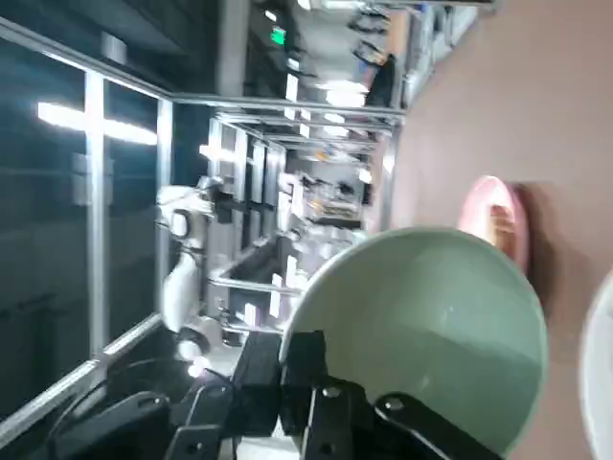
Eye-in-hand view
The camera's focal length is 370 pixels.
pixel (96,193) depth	4.5 feet.
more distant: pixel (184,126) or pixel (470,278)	Pixel (184,126).
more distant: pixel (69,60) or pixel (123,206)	Pixel (123,206).
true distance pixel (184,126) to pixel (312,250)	7.6 feet.
